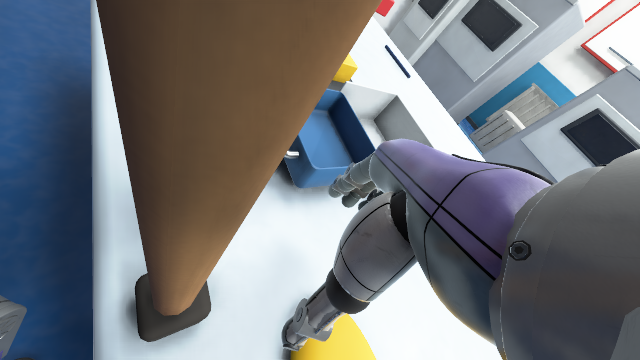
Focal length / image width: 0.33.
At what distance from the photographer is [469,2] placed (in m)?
2.736

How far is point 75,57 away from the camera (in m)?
1.079

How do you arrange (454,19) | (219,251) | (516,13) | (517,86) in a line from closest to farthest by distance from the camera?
1. (219,251)
2. (516,13)
3. (454,19)
4. (517,86)

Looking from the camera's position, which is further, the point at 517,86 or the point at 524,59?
the point at 517,86

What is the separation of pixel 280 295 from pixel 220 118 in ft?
0.810

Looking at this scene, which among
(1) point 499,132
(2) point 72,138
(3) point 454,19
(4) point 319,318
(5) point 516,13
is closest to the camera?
(4) point 319,318

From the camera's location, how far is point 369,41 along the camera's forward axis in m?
0.870

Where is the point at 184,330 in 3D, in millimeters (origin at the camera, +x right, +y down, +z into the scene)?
(-108, 120, 185)

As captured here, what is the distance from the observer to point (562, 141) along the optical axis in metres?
2.262

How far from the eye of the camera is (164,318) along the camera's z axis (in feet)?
0.502

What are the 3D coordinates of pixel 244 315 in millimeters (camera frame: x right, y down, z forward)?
(-69, 123, 211)

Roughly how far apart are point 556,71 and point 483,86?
4.555ft

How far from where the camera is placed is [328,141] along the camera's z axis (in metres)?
0.388

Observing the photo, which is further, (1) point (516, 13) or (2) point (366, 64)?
(1) point (516, 13)

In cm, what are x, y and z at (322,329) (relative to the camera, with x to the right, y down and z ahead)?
(0.1, 7.3, 11.4)

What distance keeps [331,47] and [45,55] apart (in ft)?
5.408

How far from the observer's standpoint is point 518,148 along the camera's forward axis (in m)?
2.538

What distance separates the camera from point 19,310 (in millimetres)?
348

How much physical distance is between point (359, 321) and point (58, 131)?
126.7cm

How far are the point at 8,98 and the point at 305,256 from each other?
134.6cm

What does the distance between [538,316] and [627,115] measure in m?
3.257

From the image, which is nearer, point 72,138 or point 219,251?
point 219,251

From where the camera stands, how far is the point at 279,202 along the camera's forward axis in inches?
11.57
